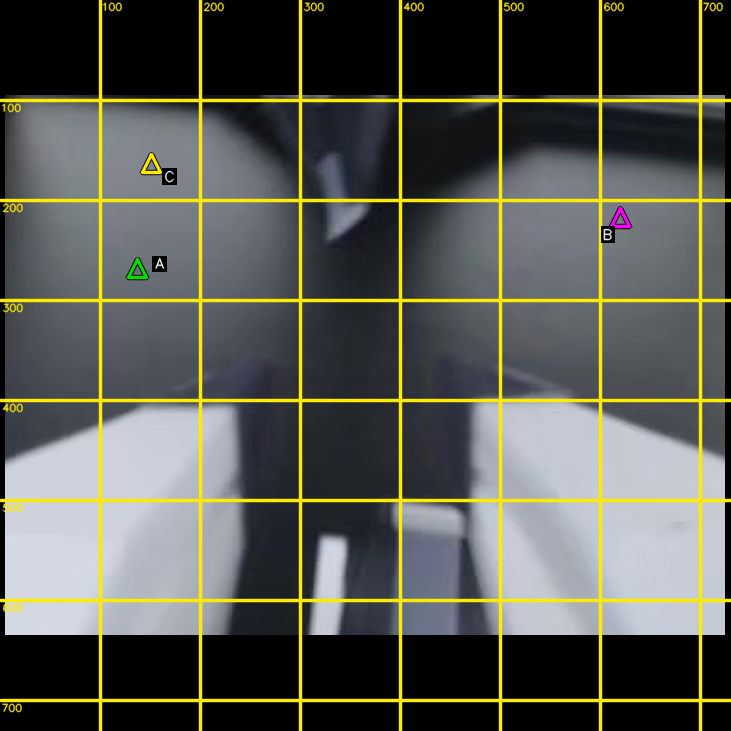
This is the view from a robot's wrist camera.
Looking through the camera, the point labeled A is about 52.1 centimeters away.
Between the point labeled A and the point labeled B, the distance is 26.0 centimeters.
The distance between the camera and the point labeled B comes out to 58.8 centimeters.
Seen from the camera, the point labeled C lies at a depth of 58.8 centimeters.
